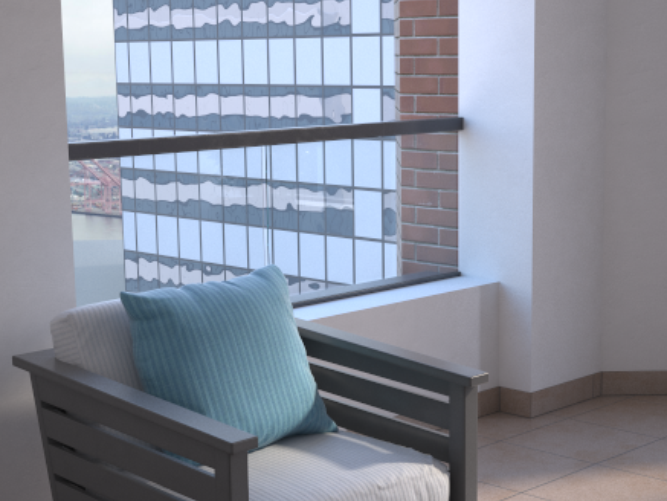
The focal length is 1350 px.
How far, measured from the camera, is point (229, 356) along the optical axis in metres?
3.17

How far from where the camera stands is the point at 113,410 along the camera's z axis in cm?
297

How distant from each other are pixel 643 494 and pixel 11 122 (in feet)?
7.15

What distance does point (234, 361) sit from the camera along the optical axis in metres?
3.18

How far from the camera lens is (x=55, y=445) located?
317cm

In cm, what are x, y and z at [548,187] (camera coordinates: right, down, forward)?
(79, -23, 494)

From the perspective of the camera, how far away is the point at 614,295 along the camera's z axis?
524cm

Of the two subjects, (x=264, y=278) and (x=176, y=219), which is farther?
(x=176, y=219)

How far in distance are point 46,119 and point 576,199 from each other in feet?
7.59

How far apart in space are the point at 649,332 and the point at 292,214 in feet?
5.31

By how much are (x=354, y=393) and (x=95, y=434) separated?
0.76 metres

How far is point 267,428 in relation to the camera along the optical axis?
319 cm

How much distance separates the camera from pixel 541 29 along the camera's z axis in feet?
15.8

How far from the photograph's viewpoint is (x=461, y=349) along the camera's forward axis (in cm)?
491

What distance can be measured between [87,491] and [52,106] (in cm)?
98

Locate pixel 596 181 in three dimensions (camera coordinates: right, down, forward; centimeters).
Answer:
(100, -26, 514)

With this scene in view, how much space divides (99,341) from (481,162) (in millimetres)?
2212

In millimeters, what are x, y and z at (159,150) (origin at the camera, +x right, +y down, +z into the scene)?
(-523, -300, 4093)

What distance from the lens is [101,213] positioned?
13.1ft
